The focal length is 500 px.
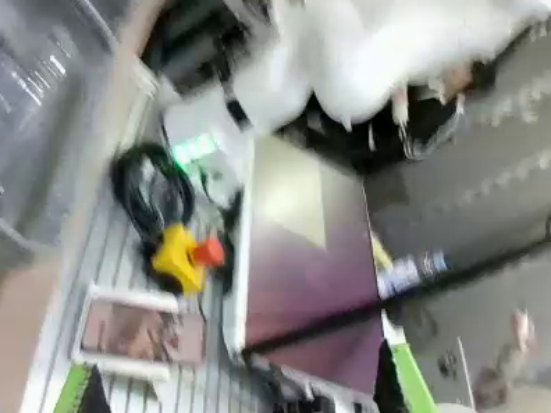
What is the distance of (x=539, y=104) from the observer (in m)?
3.241

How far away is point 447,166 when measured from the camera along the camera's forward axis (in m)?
3.460

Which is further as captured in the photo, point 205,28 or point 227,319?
point 205,28

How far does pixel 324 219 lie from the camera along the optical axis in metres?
1.144

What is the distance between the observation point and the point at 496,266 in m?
0.517

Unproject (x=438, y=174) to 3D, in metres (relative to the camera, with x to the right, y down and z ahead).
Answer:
(1.169, -0.234, 3.472)

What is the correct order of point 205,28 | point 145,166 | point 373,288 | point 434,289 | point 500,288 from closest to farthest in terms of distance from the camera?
point 434,289
point 145,166
point 373,288
point 205,28
point 500,288

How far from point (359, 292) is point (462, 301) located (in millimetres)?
2165

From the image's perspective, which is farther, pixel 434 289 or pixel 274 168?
pixel 274 168

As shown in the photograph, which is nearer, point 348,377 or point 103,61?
point 103,61

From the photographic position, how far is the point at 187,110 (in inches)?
34.71

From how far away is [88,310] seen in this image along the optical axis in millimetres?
574

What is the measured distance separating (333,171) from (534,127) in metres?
2.554

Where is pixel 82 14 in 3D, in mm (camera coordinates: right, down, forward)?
(-186, -193, 449)

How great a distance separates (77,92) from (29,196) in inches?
5.25

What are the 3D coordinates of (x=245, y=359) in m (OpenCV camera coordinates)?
(-0.038, 0.207, 0.659)

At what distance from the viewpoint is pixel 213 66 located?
2.282 m

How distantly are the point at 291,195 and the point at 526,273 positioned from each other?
2.263 m

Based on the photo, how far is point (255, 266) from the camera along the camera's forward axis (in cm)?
90.5

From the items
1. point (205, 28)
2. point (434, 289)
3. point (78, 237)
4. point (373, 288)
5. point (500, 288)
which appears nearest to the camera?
point (434, 289)

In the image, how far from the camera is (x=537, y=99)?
326.3cm

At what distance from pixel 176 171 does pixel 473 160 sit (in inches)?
116.98

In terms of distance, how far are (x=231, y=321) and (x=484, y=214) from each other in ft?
8.922
